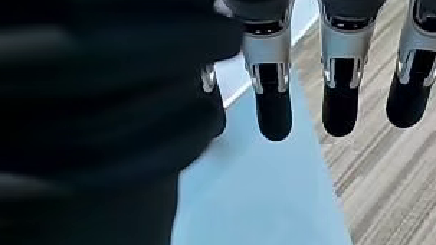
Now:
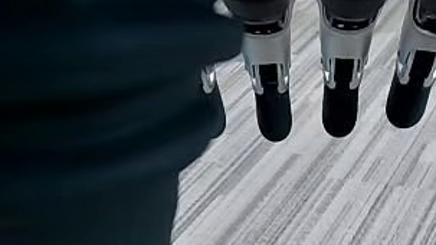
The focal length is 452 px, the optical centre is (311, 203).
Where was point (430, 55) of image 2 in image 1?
on the gripper
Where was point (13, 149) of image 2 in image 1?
on the gripper
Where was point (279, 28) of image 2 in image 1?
on the gripper
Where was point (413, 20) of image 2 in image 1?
on the gripper
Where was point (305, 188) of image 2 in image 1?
out of view
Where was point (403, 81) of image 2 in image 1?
on the gripper
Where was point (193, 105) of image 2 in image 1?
on the gripper
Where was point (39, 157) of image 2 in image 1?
on the gripper
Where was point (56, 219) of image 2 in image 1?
on the gripper
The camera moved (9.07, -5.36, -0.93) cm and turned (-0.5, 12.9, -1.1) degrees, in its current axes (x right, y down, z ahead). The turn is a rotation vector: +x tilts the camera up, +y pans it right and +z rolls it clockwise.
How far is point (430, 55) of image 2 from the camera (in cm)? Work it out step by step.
Same point in image 1: it moves with the camera, so can't triangulate
Depth ≈ 14.4 cm
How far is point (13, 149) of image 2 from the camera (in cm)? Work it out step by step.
Same point in image 1: it moves with the camera, so can't triangulate
Depth ≈ 4.8 cm
